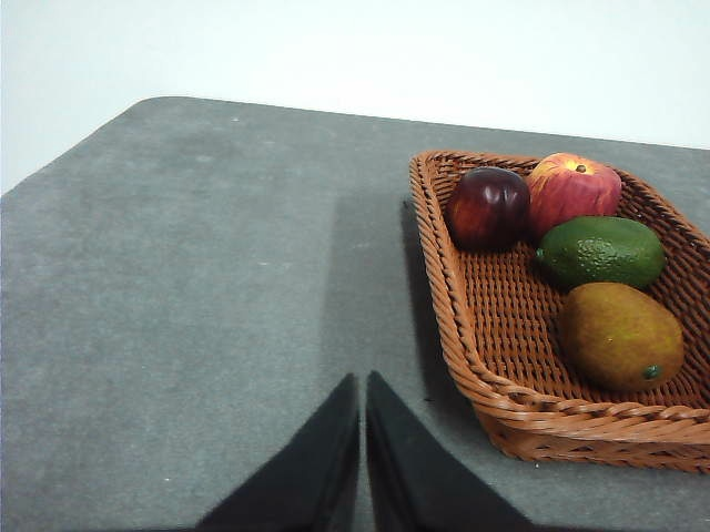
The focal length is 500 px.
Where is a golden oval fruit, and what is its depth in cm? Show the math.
Location: (619, 334)
Edge pixels: (621, 284), (621, 390)
Size in pixels = 390 − 284 = 106 px
Real size ≈ 5.9 cm
Distance from the camera = focal length × real size ÷ size in pixels = 500 × 5.9 ÷ 106 = 27.8 cm
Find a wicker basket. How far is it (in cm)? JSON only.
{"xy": [444, 287], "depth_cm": 26.4}
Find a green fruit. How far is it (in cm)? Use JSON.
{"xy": [600, 253], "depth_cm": 32.7}
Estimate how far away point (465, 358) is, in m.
0.21
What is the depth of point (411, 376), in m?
0.29
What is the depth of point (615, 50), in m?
0.66
